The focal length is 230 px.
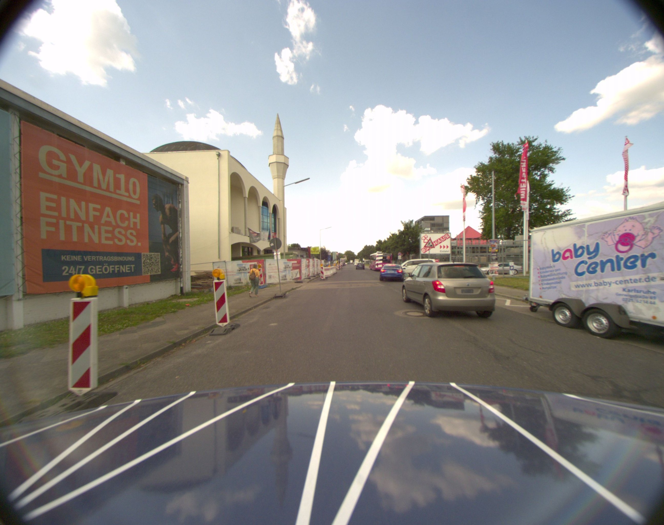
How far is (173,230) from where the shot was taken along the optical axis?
585 inches

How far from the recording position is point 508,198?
117 feet

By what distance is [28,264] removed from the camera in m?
8.04

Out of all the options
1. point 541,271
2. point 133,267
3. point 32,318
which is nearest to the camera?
point 541,271

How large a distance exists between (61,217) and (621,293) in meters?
16.8

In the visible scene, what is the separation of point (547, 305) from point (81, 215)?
55.0ft

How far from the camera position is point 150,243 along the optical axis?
512 inches

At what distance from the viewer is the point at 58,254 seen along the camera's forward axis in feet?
29.1

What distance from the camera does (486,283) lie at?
5.04 metres

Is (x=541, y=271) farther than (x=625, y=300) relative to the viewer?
Yes

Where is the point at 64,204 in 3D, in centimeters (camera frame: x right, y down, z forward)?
(-1045, -234, 905)

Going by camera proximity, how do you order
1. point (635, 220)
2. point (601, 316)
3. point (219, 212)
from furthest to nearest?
point (219, 212) → point (601, 316) → point (635, 220)

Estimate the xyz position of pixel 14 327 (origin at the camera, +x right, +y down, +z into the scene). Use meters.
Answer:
(-10.54, 2.08, 7.72)

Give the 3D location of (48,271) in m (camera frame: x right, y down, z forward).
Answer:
(-10.47, 0.22, 8.58)

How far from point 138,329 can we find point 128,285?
24.5 ft

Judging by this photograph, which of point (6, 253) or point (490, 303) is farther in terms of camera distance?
point (6, 253)

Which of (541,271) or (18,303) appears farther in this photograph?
(18,303)

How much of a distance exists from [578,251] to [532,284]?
1543 millimetres

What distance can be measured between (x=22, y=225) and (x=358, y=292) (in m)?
13.4

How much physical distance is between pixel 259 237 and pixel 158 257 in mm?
15539

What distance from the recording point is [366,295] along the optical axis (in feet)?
39.2

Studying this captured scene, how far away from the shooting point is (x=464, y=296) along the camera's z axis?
16.7ft

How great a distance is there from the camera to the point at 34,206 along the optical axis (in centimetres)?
819
